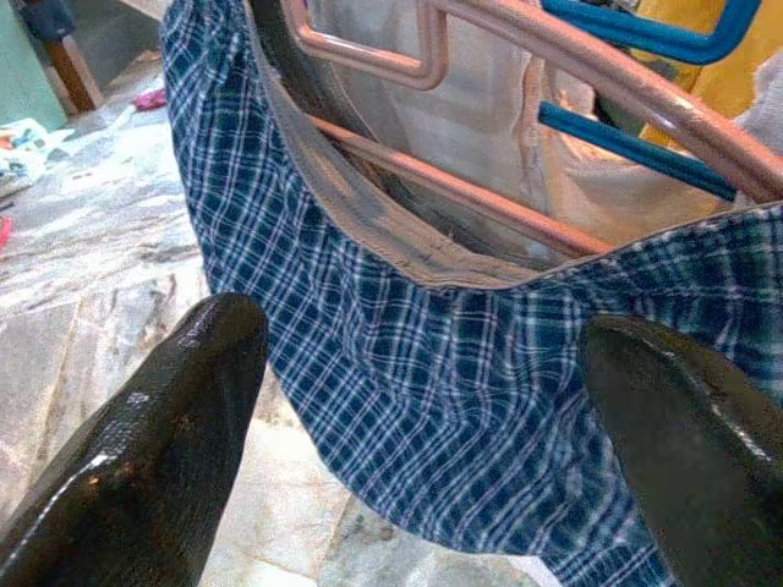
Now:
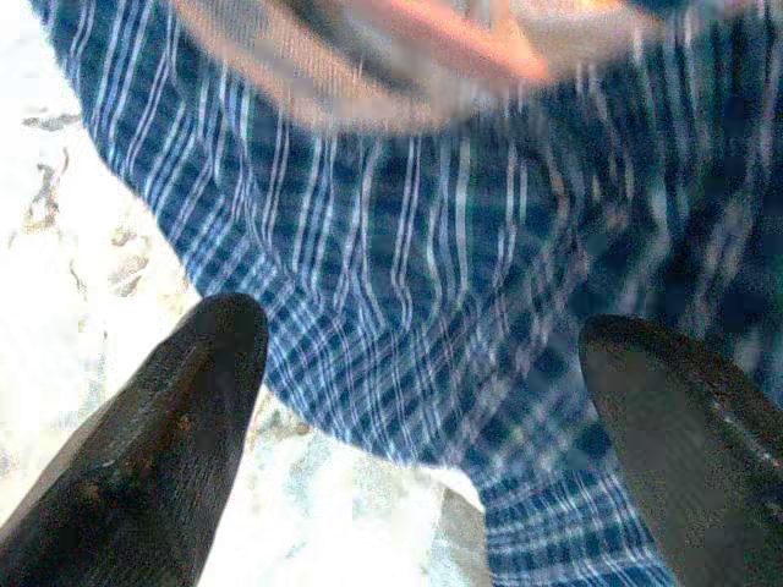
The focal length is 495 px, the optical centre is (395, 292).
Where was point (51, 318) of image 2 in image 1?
hidden
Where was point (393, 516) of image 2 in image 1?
out of view
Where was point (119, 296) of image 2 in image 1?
hidden
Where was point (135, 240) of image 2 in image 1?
hidden
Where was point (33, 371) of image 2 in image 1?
hidden
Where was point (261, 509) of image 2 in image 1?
out of view
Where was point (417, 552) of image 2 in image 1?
out of view
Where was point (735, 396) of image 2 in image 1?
on the gripper
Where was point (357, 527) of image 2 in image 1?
out of view
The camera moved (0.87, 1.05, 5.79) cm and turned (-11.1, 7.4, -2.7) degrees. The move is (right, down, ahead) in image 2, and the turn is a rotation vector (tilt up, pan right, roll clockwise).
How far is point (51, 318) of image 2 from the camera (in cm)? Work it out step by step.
Match in image 1: hidden, so can't triangulate
Depth by eye ~ 79.5 cm
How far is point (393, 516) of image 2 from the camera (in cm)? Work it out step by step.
Match in image 1: out of view, so can't triangulate
Depth by eye ~ 66.4 cm
